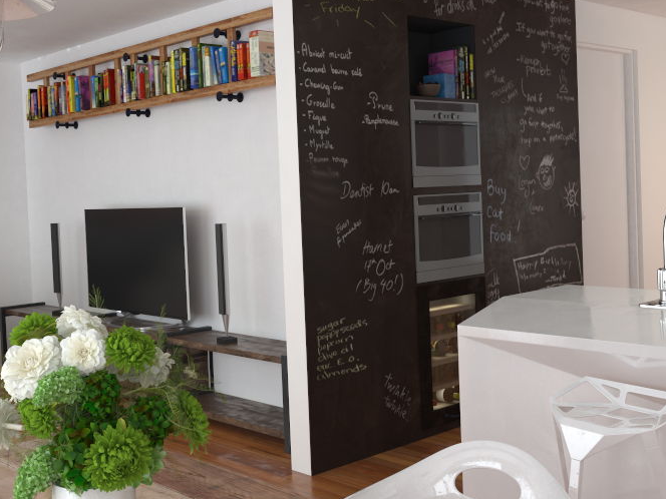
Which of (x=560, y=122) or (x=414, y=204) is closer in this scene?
(x=414, y=204)

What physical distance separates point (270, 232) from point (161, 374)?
3.71 meters

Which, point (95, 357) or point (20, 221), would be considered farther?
point (20, 221)

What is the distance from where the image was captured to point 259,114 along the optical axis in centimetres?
513

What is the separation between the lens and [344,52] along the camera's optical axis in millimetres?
4312

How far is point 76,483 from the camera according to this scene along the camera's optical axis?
1.32 m

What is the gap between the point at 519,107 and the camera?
5348mm

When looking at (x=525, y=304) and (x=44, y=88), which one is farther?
(x=44, y=88)

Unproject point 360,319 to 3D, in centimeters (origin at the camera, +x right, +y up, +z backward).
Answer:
(13, -34, -443)

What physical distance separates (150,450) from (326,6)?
3180mm

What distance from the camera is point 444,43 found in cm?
519

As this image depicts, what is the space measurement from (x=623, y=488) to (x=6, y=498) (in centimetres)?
181

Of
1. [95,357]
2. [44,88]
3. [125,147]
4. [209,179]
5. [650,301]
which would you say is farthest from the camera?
[44,88]

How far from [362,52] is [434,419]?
77.6 inches

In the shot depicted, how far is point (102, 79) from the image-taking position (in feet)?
19.8

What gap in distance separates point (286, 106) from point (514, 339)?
179 centimetres

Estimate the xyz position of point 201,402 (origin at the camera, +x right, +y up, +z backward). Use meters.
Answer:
(-0.80, -0.92, -5.36)

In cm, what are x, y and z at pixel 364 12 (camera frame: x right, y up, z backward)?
(16, 118, -440)

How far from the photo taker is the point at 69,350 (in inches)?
52.7

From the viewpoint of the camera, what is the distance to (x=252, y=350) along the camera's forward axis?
4847mm

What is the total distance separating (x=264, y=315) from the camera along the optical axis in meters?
5.23

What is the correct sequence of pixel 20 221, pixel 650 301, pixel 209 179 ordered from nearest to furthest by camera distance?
pixel 650 301 → pixel 209 179 → pixel 20 221

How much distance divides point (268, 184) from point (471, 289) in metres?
1.30
